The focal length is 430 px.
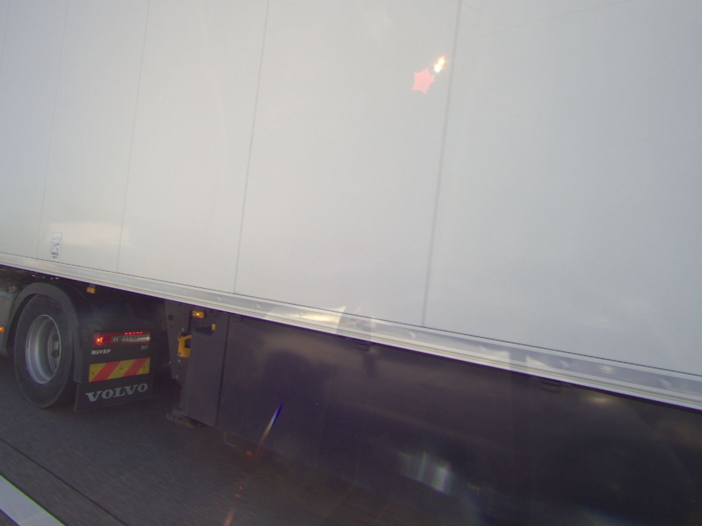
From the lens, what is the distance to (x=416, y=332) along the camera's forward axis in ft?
6.62

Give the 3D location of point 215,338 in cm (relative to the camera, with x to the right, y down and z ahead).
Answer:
(-99, 53, 311)

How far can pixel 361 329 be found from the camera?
2096 millimetres

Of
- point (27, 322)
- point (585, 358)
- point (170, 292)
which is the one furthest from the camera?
point (27, 322)

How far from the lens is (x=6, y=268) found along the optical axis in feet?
13.0

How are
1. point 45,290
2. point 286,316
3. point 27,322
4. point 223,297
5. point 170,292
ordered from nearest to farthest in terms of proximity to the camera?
point 286,316 < point 223,297 < point 170,292 < point 27,322 < point 45,290

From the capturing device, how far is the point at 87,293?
187 inches

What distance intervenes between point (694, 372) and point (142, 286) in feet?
10.0

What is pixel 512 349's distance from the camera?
180cm

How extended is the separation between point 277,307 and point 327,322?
37 cm

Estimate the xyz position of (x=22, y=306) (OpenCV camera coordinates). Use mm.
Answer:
(-3160, 401, 4016)

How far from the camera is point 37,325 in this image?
12.6 feet

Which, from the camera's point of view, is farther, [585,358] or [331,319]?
[331,319]

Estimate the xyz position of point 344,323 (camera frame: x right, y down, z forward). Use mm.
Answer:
(-37, 287, 2137)

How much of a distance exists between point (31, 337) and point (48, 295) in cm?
44

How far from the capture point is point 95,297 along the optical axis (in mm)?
4713

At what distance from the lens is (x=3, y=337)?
4.15 meters

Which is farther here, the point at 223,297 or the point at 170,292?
the point at 170,292

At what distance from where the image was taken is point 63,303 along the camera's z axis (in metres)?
3.84

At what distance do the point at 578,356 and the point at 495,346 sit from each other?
1.00 ft

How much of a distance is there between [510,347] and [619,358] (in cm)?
39

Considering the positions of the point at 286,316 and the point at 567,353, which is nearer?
the point at 567,353

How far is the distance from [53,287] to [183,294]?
288cm
